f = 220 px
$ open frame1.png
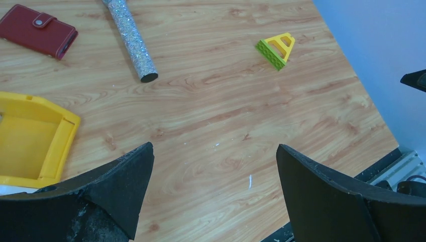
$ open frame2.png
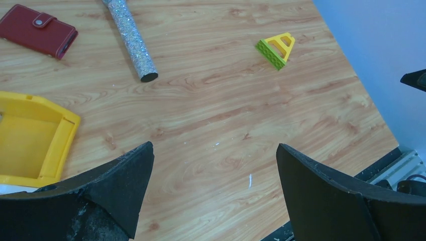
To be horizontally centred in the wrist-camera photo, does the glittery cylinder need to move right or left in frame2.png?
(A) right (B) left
(A) right
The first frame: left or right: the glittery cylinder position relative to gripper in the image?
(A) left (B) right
(A) left
